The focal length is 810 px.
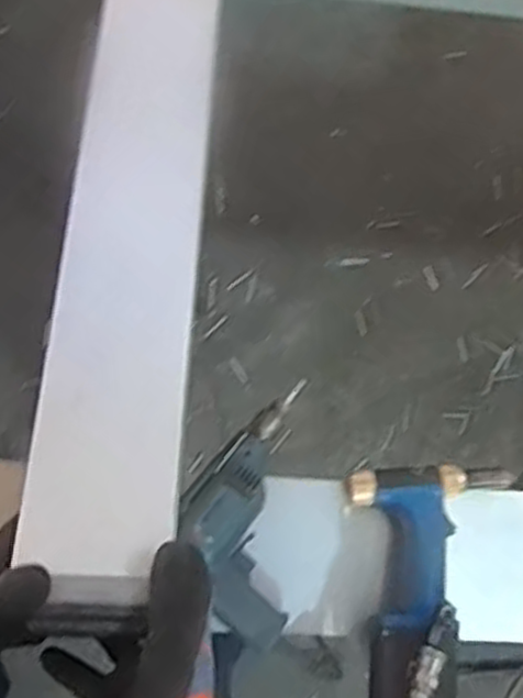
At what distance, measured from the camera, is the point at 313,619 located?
2.624ft

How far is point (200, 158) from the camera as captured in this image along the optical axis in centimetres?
64.7

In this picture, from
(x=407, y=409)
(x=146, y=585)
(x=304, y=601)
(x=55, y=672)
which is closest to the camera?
(x=146, y=585)

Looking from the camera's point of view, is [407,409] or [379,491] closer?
[379,491]

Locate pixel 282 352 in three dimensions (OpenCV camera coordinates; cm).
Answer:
(4.0, 0.3, 143.5)

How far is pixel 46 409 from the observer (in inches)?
22.45

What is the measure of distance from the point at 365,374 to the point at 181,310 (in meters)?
0.876

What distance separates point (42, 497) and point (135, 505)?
62 millimetres

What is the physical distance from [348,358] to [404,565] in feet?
2.254

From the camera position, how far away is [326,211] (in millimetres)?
1489

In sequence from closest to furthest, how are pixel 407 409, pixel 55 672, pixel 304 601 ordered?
pixel 55 672 < pixel 304 601 < pixel 407 409

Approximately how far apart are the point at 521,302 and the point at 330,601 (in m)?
0.860

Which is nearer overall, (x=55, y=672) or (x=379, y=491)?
(x=55, y=672)

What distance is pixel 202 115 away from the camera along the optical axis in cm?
66.0

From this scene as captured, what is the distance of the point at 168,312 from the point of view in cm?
60.2

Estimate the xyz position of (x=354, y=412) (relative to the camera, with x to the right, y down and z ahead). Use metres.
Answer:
(0.167, 0.111, 1.440)

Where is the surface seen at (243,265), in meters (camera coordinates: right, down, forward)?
(-0.031, -0.153, 1.460)

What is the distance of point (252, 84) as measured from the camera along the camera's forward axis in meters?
1.472

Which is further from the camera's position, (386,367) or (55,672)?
(386,367)

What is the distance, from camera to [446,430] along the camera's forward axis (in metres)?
1.439

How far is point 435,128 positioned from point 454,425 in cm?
57.6

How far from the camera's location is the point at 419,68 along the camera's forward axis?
154.3 centimetres

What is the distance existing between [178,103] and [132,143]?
5.4cm
